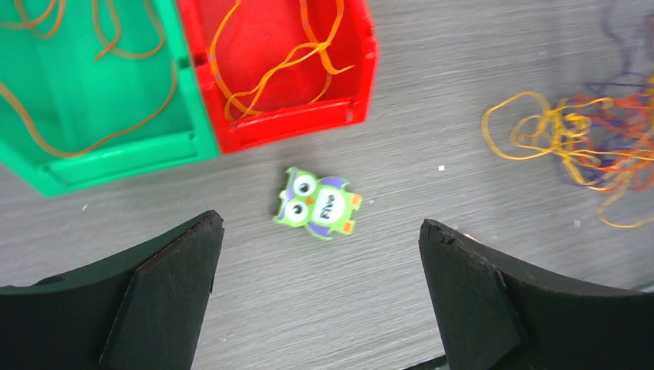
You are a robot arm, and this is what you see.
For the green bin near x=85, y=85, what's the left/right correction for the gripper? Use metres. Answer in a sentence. Seen from the wrist camera, the green bin near x=85, y=85 is offset from the fingertips by 0.183 m left.
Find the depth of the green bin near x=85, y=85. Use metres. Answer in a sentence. The distance between the lens and the green bin near x=85, y=85 is 0.254 m.
